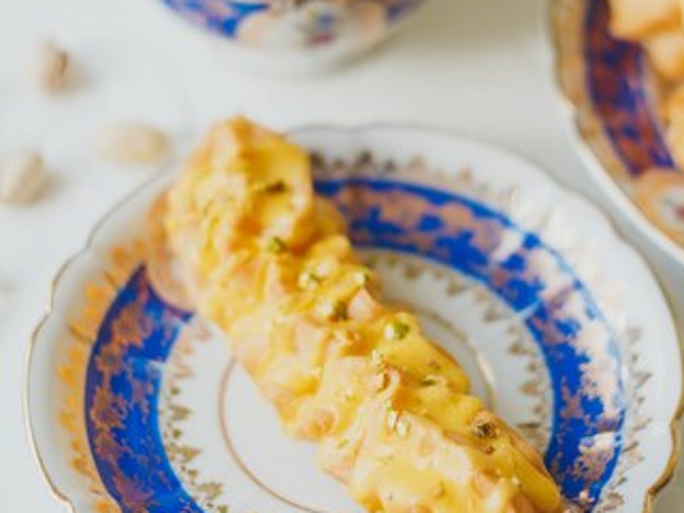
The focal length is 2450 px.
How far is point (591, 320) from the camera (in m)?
0.590
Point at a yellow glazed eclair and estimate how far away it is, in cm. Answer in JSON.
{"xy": [356, 371], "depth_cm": 55.4}
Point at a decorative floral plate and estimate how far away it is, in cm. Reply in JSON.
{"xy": [265, 486], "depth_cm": 56.3}
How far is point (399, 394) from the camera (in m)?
0.545
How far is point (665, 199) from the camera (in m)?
0.613
